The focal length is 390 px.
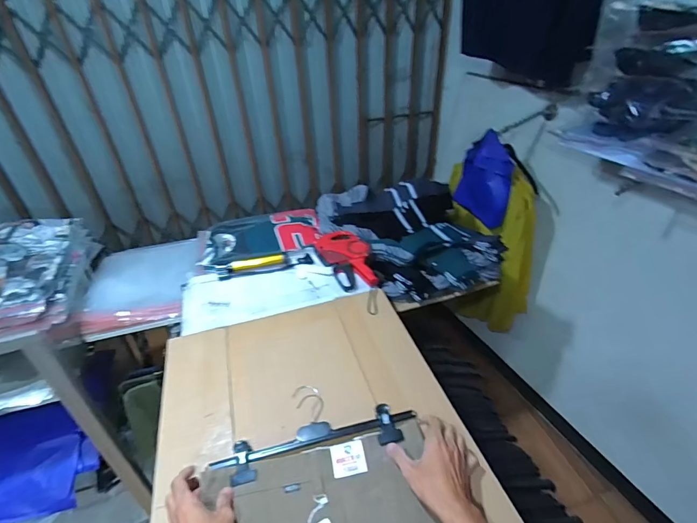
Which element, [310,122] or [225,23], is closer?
[225,23]

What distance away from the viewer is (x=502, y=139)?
142.0 cm

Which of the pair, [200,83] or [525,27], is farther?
[200,83]

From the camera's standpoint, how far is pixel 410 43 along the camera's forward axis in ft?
6.22

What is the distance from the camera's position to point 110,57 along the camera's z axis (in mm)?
1634

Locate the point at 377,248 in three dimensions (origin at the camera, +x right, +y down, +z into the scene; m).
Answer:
(0.086, -0.037, 1.131)

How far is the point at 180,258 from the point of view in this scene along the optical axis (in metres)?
1.38

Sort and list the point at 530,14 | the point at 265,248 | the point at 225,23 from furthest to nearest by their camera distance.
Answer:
1. the point at 225,23
2. the point at 530,14
3. the point at 265,248

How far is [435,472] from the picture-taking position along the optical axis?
20.66 inches

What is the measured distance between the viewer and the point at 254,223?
1.23m

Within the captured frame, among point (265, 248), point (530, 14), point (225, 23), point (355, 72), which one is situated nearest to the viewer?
point (265, 248)

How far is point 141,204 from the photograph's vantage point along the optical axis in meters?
1.98

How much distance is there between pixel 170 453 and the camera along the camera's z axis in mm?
636

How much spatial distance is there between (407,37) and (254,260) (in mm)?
1469

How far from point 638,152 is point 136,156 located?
6.501 ft

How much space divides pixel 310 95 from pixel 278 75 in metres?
0.18

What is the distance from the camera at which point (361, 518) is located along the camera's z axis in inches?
21.27

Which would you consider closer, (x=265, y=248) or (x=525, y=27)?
(x=265, y=248)

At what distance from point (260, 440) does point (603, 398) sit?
1618mm

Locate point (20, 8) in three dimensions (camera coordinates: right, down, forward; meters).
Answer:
(-1.243, -0.956, 1.461)

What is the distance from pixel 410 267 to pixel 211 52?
134.5cm

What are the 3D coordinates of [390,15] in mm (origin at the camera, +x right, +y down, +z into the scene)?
(196, -1159, 1819)

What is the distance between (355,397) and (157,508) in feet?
1.13
